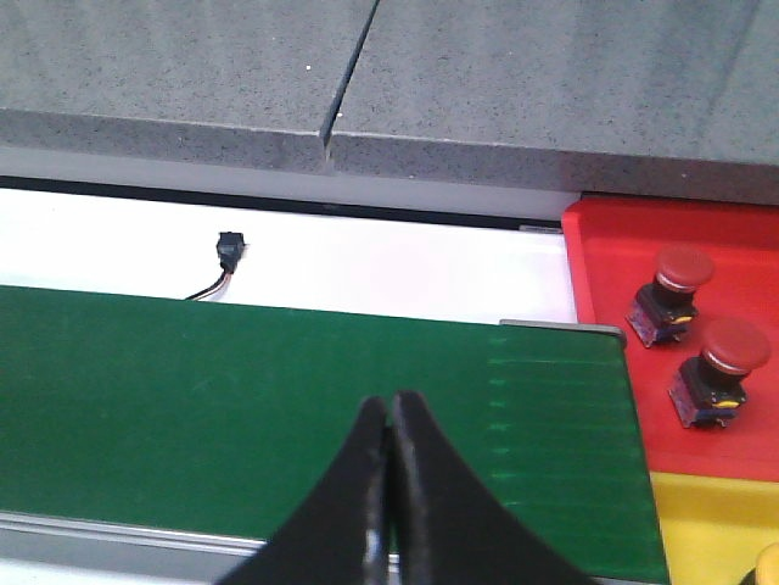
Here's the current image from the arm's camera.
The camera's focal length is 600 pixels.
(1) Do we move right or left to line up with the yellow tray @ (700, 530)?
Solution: From what I can see, right.
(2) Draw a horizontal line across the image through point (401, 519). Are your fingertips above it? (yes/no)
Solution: Yes.
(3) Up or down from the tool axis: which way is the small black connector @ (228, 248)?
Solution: For pointing at the small black connector @ (228, 248), the required vertical shift in gripper coordinates is down.
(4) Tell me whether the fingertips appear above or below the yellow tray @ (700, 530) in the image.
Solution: The fingertips appear above the yellow tray @ (700, 530) in the image.
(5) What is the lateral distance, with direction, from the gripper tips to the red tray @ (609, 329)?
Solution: For the red tray @ (609, 329): 5.3 in to the right.
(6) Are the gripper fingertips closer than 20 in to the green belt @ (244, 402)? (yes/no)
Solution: Yes
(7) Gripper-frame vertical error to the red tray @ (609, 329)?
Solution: In gripper coordinates, the vertical correction needed to align with the red tray @ (609, 329) is 3.6 in down.
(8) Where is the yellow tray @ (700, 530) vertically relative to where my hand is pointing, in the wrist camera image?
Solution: Nudge it 7.7 in down.
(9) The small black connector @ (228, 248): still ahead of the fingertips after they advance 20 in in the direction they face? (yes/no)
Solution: No
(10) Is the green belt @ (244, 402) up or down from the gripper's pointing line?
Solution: To aim directly at the green belt @ (244, 402), the end effector must shift, in its own frame, down.
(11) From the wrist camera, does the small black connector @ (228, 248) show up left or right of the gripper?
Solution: Left for the small black connector @ (228, 248).
